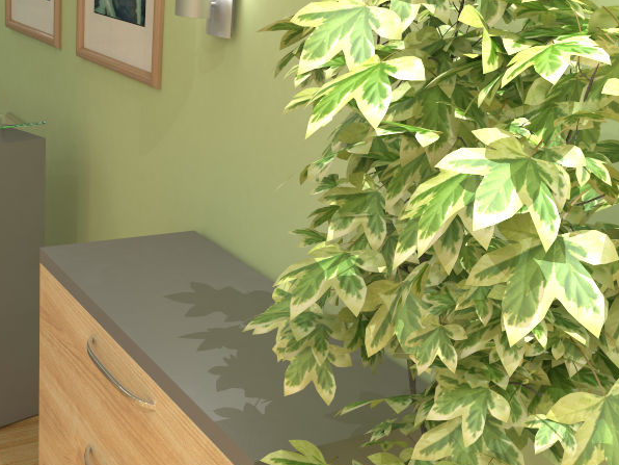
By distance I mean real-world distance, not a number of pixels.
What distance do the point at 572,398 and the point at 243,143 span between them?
1.48 meters

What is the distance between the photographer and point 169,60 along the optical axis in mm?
2710

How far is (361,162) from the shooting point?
4.25 ft

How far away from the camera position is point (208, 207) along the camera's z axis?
2.60 m

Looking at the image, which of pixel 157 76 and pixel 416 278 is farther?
pixel 157 76

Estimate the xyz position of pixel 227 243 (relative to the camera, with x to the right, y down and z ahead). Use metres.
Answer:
(-0.22, 0.03, 2.52)

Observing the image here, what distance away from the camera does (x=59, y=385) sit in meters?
2.36

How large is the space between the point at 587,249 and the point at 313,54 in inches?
14.3

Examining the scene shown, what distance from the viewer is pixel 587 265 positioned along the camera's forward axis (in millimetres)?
1058

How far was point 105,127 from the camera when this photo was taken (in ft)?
10.4

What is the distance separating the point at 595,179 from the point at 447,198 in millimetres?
213

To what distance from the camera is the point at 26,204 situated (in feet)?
10.3

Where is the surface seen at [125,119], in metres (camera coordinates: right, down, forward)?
(-0.62, -0.38, 3.03)

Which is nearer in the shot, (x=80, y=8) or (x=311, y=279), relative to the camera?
(x=311, y=279)

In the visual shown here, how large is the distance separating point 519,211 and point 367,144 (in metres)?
0.25

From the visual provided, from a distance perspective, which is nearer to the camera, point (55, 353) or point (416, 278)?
point (416, 278)

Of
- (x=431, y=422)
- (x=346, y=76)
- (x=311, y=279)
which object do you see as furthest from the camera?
(x=431, y=422)

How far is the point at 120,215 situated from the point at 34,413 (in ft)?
2.90

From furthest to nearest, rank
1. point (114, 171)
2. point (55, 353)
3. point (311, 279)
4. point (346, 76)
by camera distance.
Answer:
point (114, 171), point (55, 353), point (311, 279), point (346, 76)

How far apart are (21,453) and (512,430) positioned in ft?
7.52

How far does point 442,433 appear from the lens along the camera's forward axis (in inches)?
48.5

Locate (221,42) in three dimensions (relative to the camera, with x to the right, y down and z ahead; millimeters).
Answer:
(-235, -509, 2441)

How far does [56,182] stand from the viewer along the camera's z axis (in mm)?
3681
